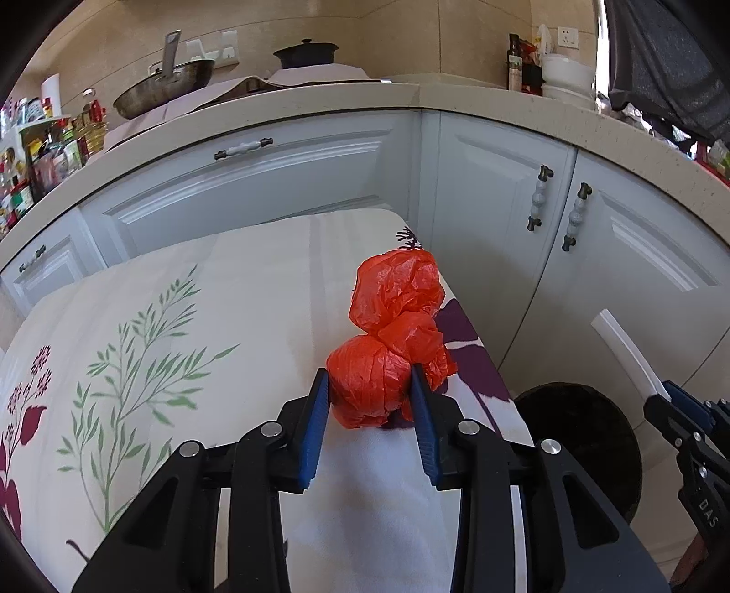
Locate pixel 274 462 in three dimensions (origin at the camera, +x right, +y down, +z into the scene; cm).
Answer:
(-2.7, 4.4, 6.7)

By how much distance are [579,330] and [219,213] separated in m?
0.74

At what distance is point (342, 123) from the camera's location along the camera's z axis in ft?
1.64

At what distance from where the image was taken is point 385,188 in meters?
0.66

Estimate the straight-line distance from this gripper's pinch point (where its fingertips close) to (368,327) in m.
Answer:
0.03

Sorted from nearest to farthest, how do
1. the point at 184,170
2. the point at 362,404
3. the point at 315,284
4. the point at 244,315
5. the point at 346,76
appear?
1. the point at 362,404
2. the point at 244,315
3. the point at 315,284
4. the point at 184,170
5. the point at 346,76

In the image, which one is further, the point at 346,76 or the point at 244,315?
the point at 346,76

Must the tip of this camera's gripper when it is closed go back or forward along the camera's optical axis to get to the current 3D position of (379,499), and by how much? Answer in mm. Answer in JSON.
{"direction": "back", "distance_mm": 19}

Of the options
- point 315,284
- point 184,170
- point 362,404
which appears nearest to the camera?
point 362,404

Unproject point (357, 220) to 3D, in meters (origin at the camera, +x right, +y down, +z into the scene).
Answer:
(-0.014, -0.102, 0.321)

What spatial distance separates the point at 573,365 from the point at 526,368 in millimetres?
138

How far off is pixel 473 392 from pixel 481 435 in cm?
8.5

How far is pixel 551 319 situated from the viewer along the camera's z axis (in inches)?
17.88

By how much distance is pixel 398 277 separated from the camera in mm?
142

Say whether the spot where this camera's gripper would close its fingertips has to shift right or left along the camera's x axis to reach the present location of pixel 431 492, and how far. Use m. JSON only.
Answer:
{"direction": "right", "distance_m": 0.031}

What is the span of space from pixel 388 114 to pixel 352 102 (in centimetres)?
9.8

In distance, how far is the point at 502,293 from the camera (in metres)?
0.57

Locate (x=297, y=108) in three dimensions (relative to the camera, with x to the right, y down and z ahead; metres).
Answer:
(-0.138, -0.384, 0.430)

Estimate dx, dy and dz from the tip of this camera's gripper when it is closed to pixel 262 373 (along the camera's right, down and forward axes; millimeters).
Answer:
(-69, 8, 38)

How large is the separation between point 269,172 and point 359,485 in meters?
0.56

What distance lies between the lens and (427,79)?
1.943 feet

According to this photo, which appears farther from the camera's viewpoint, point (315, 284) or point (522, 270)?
point (522, 270)

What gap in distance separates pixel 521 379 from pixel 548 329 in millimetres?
172

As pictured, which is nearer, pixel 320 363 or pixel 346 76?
pixel 320 363

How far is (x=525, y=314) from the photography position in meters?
0.52

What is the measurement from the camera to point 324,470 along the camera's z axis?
4.87 inches

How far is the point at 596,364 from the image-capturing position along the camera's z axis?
14.64 inches
